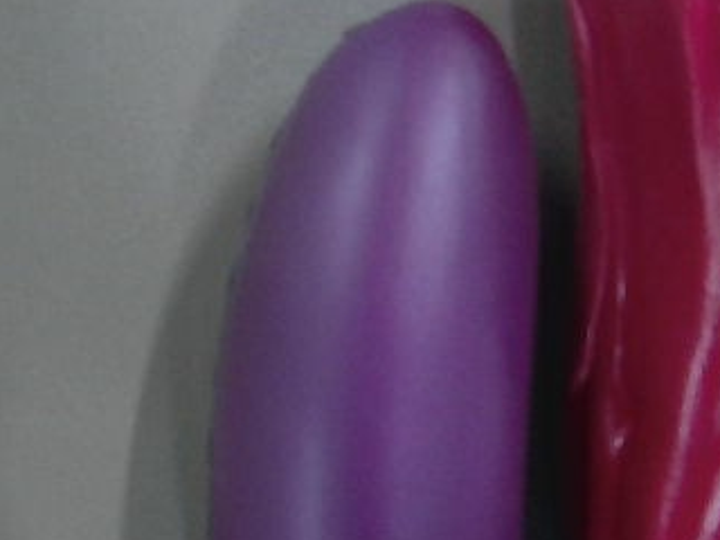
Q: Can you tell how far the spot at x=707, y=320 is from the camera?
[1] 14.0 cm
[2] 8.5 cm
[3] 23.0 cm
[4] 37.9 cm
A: 1
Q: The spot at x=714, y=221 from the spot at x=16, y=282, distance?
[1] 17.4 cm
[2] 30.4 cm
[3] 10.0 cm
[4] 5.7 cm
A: 3
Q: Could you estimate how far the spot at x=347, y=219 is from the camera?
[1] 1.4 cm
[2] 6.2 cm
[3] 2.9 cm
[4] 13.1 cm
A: 4
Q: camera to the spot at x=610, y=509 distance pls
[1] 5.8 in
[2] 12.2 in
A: 1
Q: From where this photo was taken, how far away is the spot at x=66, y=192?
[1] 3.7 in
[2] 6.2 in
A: 2
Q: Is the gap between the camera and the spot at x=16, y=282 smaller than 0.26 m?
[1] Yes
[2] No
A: 1
